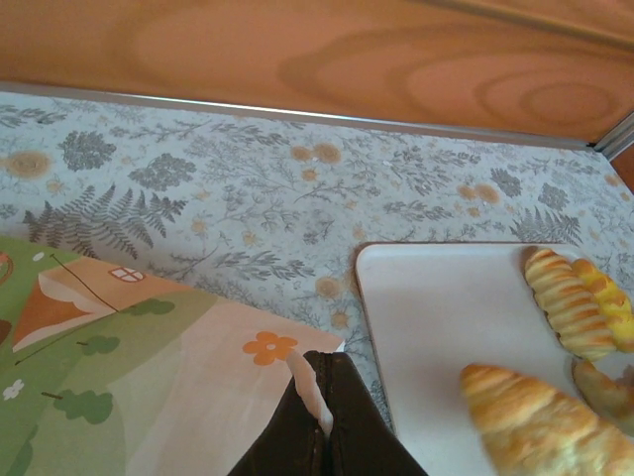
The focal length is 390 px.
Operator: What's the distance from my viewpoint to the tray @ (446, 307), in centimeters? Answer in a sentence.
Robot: Relative to the camera, the tray @ (446, 307) sits at a depth of 45.8 cm.
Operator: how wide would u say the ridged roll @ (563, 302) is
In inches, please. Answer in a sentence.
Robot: The ridged roll @ (563, 302) is approximately 2.4 in in width.
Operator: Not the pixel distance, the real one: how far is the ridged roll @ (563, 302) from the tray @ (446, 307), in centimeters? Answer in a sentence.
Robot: Measured point to point, the ridged roll @ (563, 302) and the tray @ (446, 307) are 14.7 cm apart.
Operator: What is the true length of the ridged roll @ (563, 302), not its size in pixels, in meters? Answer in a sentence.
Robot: The overall length of the ridged roll @ (563, 302) works out to 0.148 m.
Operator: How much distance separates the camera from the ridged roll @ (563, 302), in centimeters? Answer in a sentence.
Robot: The z-distance from the camera to the ridged roll @ (563, 302) is 46.7 cm.
